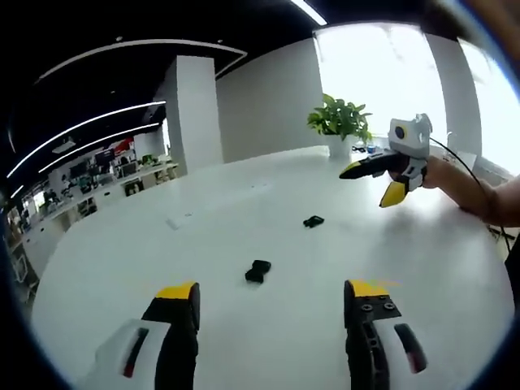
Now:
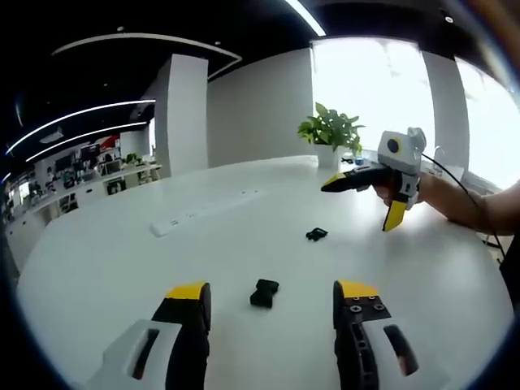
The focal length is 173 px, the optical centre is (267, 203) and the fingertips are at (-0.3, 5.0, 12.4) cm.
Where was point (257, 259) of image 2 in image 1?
[260, 246]
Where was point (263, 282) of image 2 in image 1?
[258, 262]
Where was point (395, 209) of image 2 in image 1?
[393, 189]
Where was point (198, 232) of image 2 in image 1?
[208, 223]
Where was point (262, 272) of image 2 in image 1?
[259, 255]
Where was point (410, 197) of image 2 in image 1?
[412, 178]
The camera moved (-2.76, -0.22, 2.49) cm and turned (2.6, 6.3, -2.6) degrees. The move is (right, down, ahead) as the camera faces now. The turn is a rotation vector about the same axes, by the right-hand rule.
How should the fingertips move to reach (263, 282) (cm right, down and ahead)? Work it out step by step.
Match in image 1: (258, 262)
Lens distortion: small
With the camera's turn undone = (258, 262) rotated by (-2.6, -6.3, 2.6) degrees = (235, 271)
Disparity in x = 235 - 263 = -28 px
Pixels from centre = 235 - 267 = -32 px
Depth = (focal length * move right - pixels from centre * move ahead) / disparity = (173 * (-2.76) - (-32) * 2.49) / (-28) = (-477.48 - (-79.68)) / (-28) = -397.8 / (-28) = 14.2 cm
Right of the camera: about -0.4 cm
Down from the camera: about 7.0 cm
From the fingertips = (right, down, depth) - fingertips = (-0.4, 7.0, 14.2) - (-0.3, 5.0, 12.4) = (-0.1, 2.0, 1.8) cm
Between the fingers? no
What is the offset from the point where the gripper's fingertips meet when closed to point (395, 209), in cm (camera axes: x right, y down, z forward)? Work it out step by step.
Match in image 1: (393, 189)
Lens distortion: too large to triangulate
Depth: about 22.5 cm
Right of the camera: about 20.8 cm
Down from the camera: about 1.0 cm
From the fingertips = (right, down, depth) - fingertips = (20.8, 1.0, 22.5) - (-0.3, 5.0, 12.4) = (21.1, -4.0, 10.1) cm
Between the fingers? no
